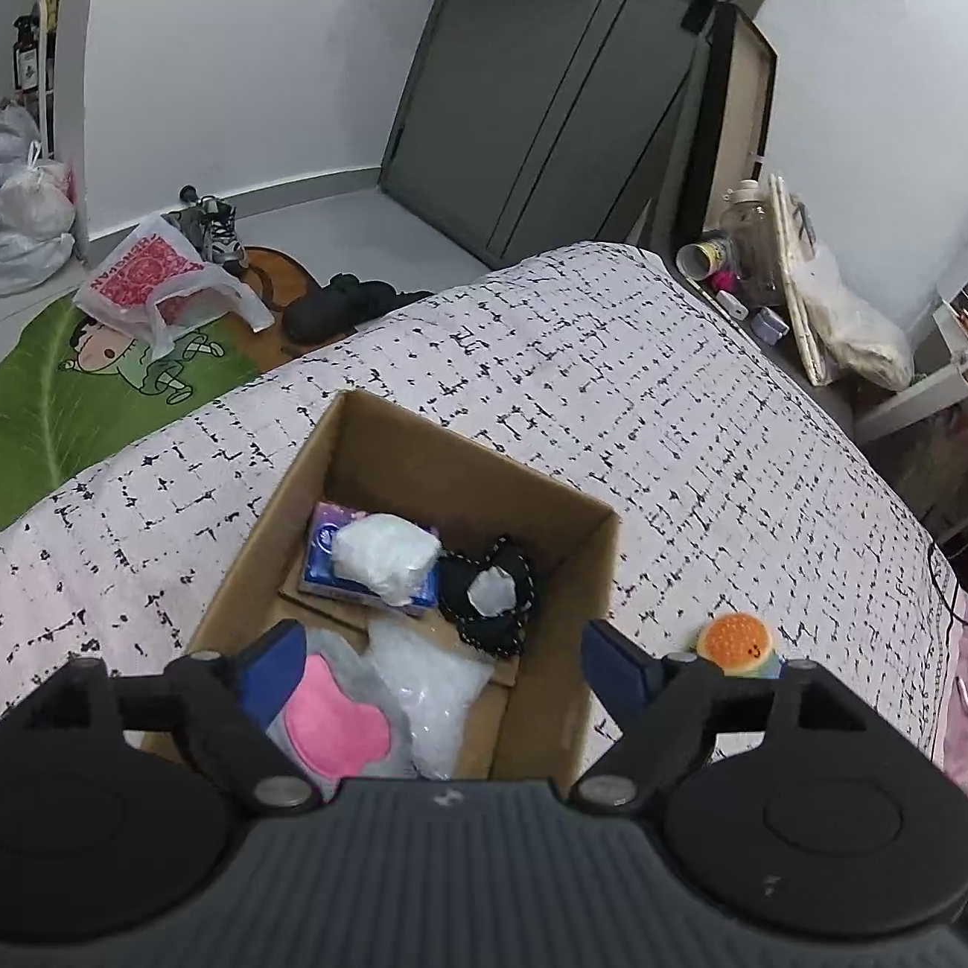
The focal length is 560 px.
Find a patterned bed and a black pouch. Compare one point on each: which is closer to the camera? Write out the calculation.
Patterned bed: at (600, 387), depth ≈ 46.8 cm
Black pouch: at (488, 596), depth ≈ 30.0 cm
Comparison: 30.0 < 46.8
Closer to the camera: black pouch
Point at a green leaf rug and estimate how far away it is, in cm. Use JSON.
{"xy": [79, 395], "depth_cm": 81.5}
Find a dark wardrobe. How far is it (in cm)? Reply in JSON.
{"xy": [526, 134], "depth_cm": 115.4}
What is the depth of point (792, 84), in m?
0.699
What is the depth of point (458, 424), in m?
0.406
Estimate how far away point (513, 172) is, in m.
1.237
